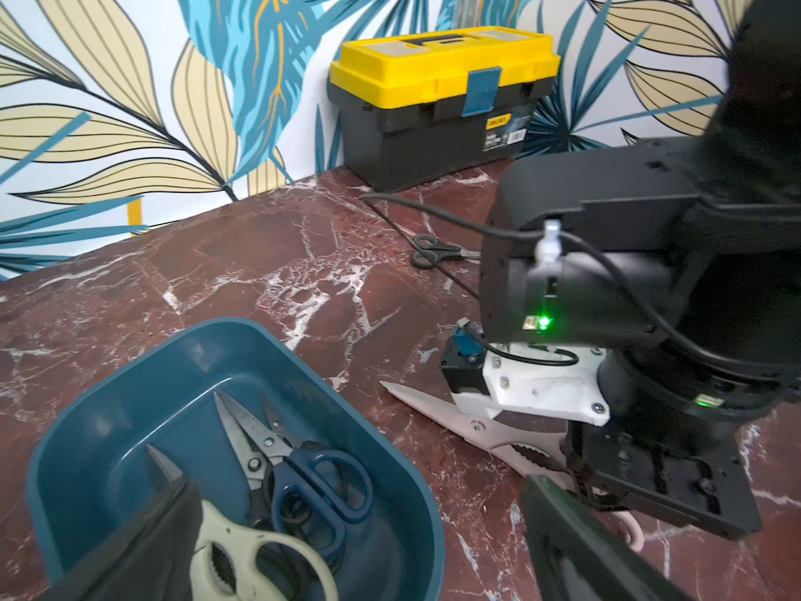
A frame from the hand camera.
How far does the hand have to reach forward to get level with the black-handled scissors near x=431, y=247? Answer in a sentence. Ignoring sideways offset, the black-handled scissors near x=431, y=247 are ahead of the fingertips along the gripper's pointing direction by 37.0 cm.
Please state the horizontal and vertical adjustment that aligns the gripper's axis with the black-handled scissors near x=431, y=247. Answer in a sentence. The alignment correction needed for the black-handled scissors near x=431, y=247 in the tool frame is 9.8 cm right and 5.9 cm down.
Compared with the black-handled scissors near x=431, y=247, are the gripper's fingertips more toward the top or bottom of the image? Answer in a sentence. The gripper's fingertips are nearer the bottom of the image than the black-handled scissors near x=431, y=247.
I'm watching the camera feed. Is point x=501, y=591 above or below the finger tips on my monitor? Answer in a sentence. In the image, point x=501, y=591 is below the finger tips.
